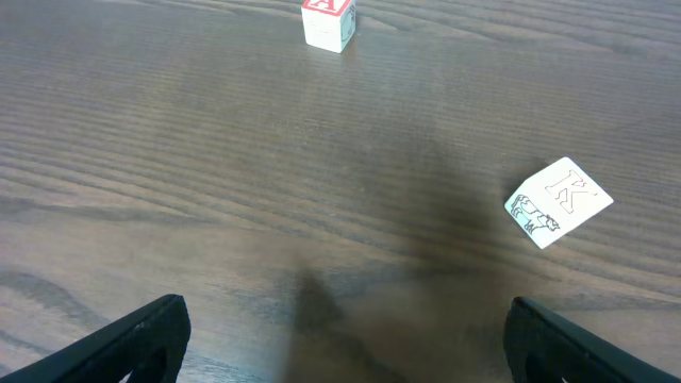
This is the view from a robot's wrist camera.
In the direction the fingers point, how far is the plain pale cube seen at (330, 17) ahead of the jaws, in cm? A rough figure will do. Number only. 19
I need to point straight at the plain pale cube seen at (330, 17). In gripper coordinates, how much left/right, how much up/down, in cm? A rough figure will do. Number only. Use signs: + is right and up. [-1, 8]
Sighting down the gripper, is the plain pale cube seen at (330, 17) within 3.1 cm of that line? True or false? false
